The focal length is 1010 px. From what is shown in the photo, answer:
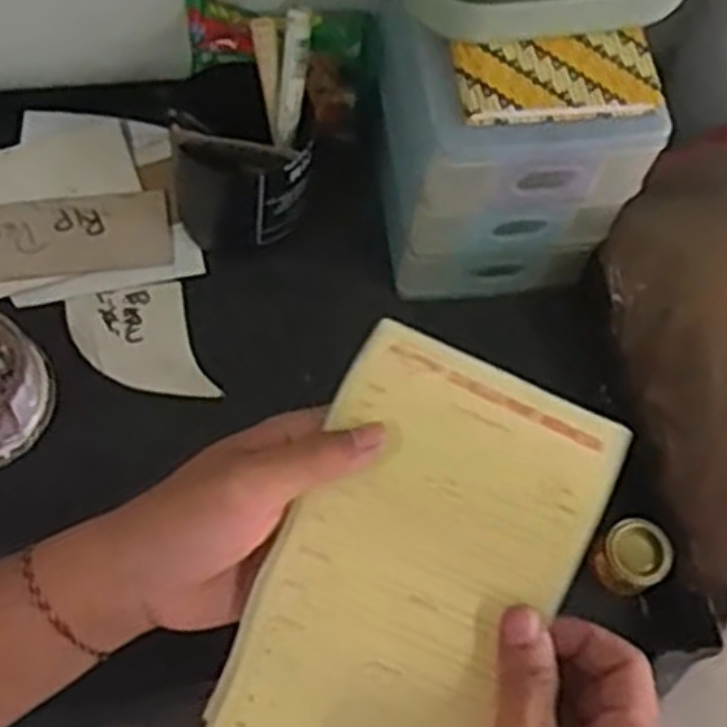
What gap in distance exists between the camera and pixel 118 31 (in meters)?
0.737

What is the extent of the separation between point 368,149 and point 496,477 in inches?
14.90

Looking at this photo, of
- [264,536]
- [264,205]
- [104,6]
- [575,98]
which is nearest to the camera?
[264,536]

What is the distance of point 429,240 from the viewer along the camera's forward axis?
64.4cm

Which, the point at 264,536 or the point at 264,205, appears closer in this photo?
the point at 264,536

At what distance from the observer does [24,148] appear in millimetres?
741

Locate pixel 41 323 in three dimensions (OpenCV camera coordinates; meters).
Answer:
(-0.223, -0.027, 0.693)

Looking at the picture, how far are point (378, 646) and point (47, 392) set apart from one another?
0.342 meters

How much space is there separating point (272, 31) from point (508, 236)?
20.3 centimetres

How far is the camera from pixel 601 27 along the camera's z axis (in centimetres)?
56.7

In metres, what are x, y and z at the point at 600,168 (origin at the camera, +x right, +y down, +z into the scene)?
(0.138, -0.114, 0.593)

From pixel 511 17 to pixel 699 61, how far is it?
0.294m

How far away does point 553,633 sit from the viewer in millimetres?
398

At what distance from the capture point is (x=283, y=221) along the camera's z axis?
0.690 metres

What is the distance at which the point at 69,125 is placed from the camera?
2.456 feet

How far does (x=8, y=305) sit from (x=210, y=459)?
34.6 cm

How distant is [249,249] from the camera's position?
722mm

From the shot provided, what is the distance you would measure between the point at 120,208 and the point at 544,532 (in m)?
0.445

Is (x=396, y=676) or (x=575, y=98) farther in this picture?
(x=575, y=98)

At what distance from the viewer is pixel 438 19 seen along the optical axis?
54.7 cm

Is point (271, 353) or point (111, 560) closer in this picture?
point (111, 560)

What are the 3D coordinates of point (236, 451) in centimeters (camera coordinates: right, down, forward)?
(-5.1, 3.5, 40.5)

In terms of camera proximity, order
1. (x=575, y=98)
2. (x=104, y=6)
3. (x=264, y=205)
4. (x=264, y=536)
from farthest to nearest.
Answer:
(x=104, y=6) > (x=264, y=205) > (x=575, y=98) > (x=264, y=536)
